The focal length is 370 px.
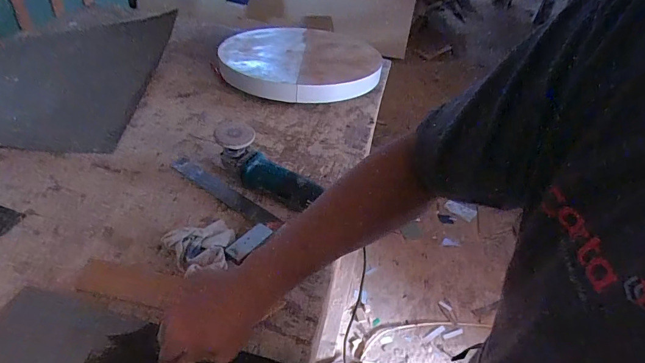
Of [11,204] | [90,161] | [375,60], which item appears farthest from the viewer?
[375,60]

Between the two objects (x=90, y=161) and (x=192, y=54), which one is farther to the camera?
(x=192, y=54)

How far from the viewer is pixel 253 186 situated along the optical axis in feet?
2.407

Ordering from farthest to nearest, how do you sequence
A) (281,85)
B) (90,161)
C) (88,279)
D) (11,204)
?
(281,85) → (90,161) → (11,204) → (88,279)

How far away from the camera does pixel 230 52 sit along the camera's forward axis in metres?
1.054

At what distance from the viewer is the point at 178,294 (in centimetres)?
54.8

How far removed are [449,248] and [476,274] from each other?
16.8cm

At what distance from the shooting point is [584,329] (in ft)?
1.057

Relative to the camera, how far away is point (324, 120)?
95.2 centimetres

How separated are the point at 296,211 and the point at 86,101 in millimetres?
567

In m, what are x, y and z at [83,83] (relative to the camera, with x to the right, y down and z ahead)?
(-0.537, -0.222, 0.824)

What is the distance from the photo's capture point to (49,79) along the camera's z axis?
2.601ft

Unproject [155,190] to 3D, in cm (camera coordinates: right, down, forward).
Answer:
(-33.4, 1.8, 73.1)

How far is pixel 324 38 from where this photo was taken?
121.3 centimetres

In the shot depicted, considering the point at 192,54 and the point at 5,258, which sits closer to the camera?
the point at 5,258

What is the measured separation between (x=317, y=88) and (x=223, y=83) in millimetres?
250

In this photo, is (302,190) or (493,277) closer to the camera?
(302,190)

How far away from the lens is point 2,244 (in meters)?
0.610

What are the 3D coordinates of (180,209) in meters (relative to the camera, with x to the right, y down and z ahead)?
(-0.273, 0.053, 0.706)

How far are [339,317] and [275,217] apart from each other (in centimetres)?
80.8

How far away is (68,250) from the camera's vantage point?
61.7cm

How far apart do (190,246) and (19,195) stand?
35.4cm

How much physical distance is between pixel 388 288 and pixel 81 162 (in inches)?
46.89
